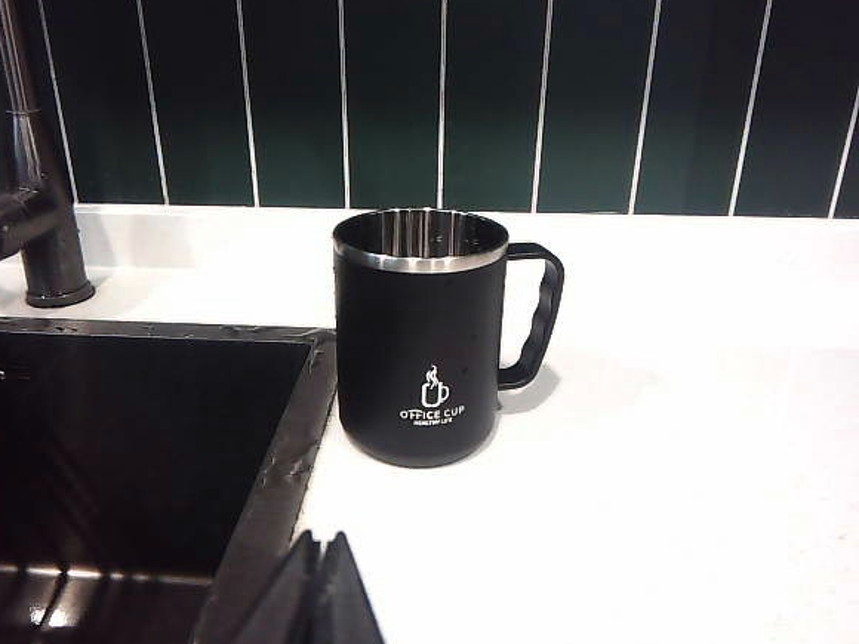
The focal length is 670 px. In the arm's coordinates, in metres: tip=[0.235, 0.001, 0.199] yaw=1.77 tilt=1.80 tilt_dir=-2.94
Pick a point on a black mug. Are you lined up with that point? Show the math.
Black mug: at (419, 273)
Spot straight below the gripper: below the picture
Gap right in the picture ≈ 0.016 m
Gap up in the picture ≈ 0.197 m
Picture right, in the arm's axes = (cos(yaw), sin(yaw)) = (cos(1.77), sin(1.77)) = (-0.198, 0.980)
Picture up, in the arm's axes = (-sin(yaw), cos(yaw)) = (-0.980, -0.198)
Move = gap right * picture right + gap up * picture up = 0.016 * (-0.198, 0.980) + 0.197 * (-0.980, -0.198) = (-0.196, -0.023) m
New position = tip + move = (0.235, 0.001) + (-0.196, -0.023) = (0.039, -0.022) m
Length of the move = sqrt((-0.196)^2 + (-0.023)^2) = 0.197 m
Lined up (within 0.02 m)? 0.197 >= 0.02, so no
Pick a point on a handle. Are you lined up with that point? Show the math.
Handle: at (514, 376)
Spot straight below the gripper: below the picture
Gap right in the picture ≈ 0.069 m
Gap up in the picture ≈ 0.248 m
Picture right, in the arm's axes = (cos(yaw), sin(yaw)) = (cos(1.77), sin(1.77)) = (-0.198, 0.980)
Picture up, in the arm's axes = (-sin(yaw), cos(yaw)) = (-0.980, -0.198)
Move = gap right * picture right + gap up * picture up = 0.069 * (-0.198, 0.980) + 0.248 * (-0.980, -0.198) = (-0.257, 0.019) m
New position = tip + move = (0.235, 0.001) + (-0.257, 0.019) = (-0.022, 0.020) m
Length of the move = sqrt((-0.257)^2 + 0.019^2) = 0.258 m
Lined up (within 0.02 m)? 0.258 >= 0.02, so no
